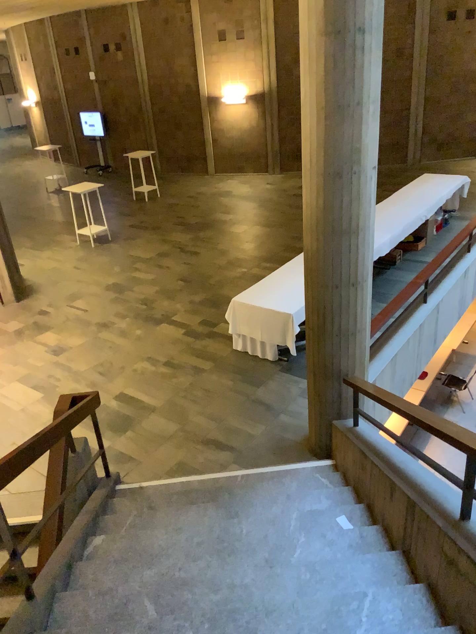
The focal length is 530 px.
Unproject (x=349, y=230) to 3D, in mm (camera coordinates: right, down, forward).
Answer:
(810, -574, 3801)

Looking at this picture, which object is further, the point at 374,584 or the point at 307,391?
the point at 307,391

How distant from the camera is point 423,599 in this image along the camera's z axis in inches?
101

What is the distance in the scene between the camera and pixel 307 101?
11.3ft

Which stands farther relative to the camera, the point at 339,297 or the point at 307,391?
the point at 307,391

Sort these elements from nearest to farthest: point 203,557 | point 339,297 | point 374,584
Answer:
1. point 374,584
2. point 203,557
3. point 339,297

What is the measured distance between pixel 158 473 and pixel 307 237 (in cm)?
249

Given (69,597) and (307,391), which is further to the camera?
(307,391)

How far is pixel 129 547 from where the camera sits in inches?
134

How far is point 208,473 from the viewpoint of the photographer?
4.70 meters

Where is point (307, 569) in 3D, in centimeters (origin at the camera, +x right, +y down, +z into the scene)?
(38, 141, 287)

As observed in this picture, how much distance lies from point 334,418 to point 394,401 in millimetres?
1485

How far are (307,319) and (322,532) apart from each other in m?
1.64

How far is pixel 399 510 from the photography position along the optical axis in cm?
291

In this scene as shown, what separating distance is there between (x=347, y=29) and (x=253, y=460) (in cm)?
355

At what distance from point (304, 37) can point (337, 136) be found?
644mm

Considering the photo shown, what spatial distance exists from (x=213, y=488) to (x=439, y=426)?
2.30 m

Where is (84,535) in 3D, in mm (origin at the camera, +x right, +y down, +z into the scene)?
(-1045, 1541, 3619)

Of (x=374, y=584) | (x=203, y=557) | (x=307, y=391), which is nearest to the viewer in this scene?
(x=374, y=584)

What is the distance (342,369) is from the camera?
4.37m

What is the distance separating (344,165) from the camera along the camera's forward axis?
11.9ft

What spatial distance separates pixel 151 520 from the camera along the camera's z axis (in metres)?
3.79

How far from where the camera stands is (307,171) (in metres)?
3.68
